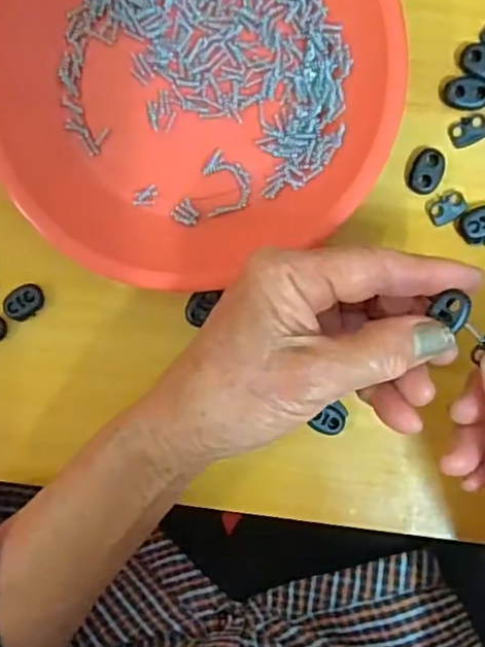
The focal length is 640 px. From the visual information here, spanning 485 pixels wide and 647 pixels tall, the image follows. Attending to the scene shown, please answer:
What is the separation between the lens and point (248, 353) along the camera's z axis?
0.242 m

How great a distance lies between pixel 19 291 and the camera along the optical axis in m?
0.322

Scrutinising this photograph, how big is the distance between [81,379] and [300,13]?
0.211 metres

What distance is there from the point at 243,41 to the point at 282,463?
0.212m

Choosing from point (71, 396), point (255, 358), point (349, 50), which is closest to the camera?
point (255, 358)

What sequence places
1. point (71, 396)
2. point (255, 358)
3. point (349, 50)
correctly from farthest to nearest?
1. point (71, 396)
2. point (349, 50)
3. point (255, 358)

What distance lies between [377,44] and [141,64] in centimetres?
11.2

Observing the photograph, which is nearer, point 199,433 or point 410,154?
point 199,433

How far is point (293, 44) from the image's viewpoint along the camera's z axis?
311mm

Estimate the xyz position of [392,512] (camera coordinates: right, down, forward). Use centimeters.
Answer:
(8.0, 10.1, 33.8)

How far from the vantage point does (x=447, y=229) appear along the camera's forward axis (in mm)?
321

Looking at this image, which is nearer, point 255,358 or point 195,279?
point 255,358

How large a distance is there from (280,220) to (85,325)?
0.371ft

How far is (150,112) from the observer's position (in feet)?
1.035

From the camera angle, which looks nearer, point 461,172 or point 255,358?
point 255,358

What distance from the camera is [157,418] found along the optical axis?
0.836 ft

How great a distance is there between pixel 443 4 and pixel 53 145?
0.205 m

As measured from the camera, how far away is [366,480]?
0.338 meters

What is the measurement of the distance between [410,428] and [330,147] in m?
0.137

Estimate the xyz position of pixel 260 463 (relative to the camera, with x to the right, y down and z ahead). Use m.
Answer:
(0.009, 0.073, 0.331)

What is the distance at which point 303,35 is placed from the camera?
0.310m

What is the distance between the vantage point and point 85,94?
0.317 meters

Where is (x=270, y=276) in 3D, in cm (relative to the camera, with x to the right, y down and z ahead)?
(1.1, -1.8, 24.7)
